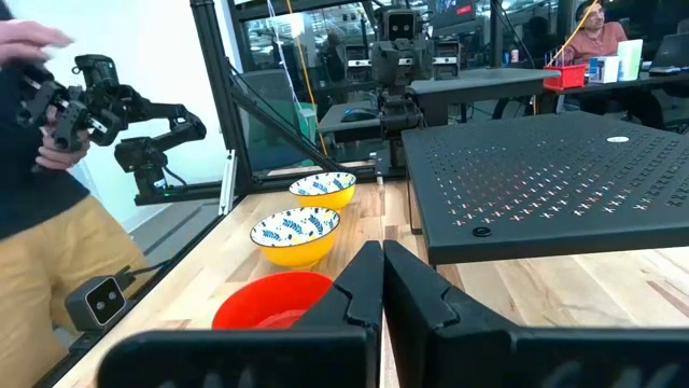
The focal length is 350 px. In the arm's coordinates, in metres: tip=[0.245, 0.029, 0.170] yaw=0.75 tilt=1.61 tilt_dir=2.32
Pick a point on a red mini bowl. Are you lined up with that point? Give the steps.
Red mini bowl: at (269, 303)
Going straight down, the gripper lands at: (398, 350)
Error right in the picture ~ -0.125 m
Error up in the picture ~ 0.222 m
Picture right, in the arm's axes = (cos(yaw), sin(yaw)) = (cos(0.75), sin(0.75)) = (0.732, 0.682)
Picture up, in the arm's axes = (-sin(yaw), cos(yaw)) = (-0.682, 0.732)
Move = error right * picture right + error up * picture up = -0.125 * (0.732, 0.682) + 0.222 * (-0.682, 0.732) = (-0.243, 0.077) m
New position = tip + move = (0.245, 0.029) + (-0.243, 0.077) = (0.002, 0.106) m
Distance to move = sqrt((-0.243)**2 + 0.077**2) = 0.255 m
Lined up (within 0.02 m)? 0.255 >= 0.02, so no
